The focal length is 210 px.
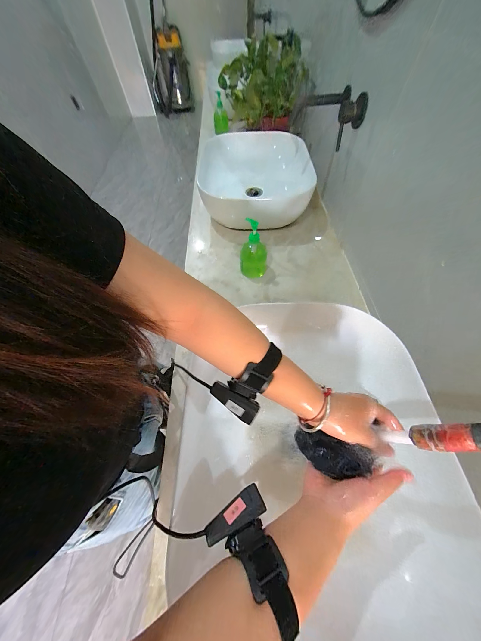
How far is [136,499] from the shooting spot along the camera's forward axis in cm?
38.7

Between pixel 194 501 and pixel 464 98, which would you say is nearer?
pixel 194 501

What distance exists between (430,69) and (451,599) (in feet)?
2.879

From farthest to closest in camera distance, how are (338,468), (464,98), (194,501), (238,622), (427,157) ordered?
(427,157) > (464,98) > (194,501) > (338,468) > (238,622)

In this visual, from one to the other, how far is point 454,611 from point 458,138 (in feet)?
3.112

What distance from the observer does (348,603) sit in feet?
0.924

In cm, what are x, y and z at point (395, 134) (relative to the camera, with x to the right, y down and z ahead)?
(42.9, -51.7, 59.0)

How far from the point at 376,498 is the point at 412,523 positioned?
0.182 meters

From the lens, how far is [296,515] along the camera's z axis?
236mm

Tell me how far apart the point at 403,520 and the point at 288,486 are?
0.180m

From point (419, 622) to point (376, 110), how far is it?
3.173ft

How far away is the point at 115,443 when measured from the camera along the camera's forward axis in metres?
0.298

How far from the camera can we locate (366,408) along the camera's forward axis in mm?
280

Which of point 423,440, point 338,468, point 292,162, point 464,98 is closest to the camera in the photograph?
point 423,440

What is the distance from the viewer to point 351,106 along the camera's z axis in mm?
557

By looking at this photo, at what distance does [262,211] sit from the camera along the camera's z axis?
665mm

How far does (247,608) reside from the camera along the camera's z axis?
17.2 cm

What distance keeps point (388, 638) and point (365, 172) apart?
1013 millimetres

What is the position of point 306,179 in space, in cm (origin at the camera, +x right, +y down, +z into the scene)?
(25.6, -54.5, 82.1)

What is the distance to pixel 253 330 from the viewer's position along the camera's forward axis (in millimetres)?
265

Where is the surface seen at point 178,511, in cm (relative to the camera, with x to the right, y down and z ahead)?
(-8.4, 26.0, 28.9)

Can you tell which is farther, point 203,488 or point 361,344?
point 361,344

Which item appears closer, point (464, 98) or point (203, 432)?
point (203, 432)
